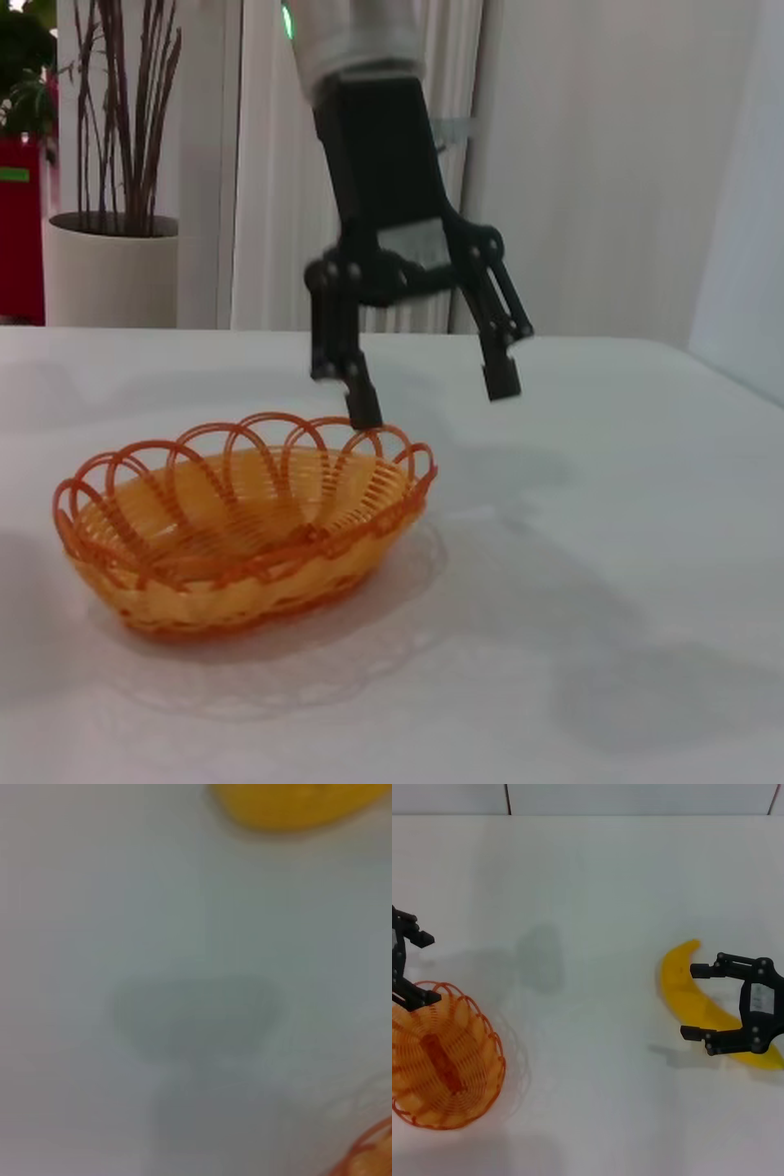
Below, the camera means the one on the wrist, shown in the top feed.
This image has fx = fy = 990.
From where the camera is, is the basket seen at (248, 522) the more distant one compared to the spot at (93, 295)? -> Nope.
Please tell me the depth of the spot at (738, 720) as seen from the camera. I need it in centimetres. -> 36.3 cm.
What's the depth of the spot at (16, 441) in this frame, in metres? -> 0.550 m.
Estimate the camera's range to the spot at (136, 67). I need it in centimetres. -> 214.6 cm.
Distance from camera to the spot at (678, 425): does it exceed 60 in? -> Nope.
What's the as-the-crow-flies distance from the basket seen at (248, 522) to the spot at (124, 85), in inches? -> 73.7 in.
